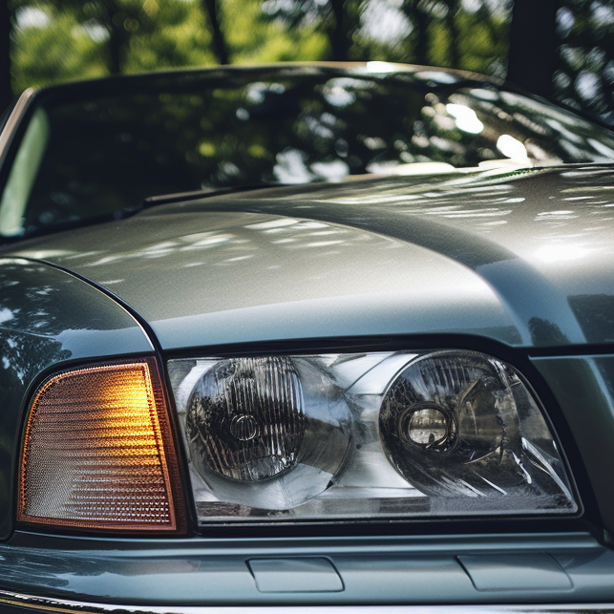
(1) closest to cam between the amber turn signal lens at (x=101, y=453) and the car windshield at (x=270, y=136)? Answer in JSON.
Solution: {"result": "amber turn signal lens"}
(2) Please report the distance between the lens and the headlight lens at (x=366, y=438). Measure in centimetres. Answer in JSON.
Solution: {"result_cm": 144.2}
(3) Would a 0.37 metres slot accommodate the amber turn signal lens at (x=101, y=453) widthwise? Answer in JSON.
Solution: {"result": true}
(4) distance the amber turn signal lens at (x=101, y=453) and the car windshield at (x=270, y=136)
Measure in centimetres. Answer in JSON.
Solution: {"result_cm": 130.8}
